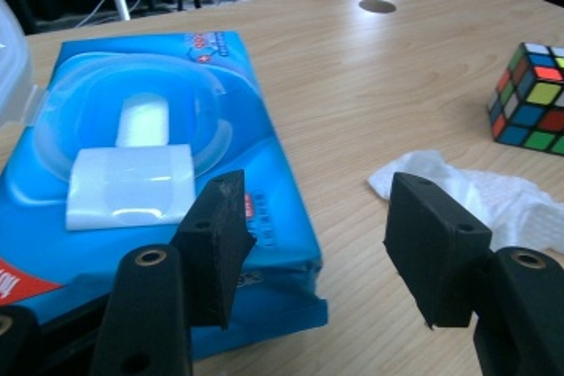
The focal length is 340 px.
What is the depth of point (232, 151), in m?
0.149
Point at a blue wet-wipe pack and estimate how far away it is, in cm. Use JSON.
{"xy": [38, 265], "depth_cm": 11.1}
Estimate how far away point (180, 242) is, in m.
0.073
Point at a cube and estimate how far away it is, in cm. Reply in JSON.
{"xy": [555, 96], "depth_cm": 22.7}
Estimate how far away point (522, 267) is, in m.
0.064
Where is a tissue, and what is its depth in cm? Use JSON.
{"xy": [531, 223], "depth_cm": 20.2}
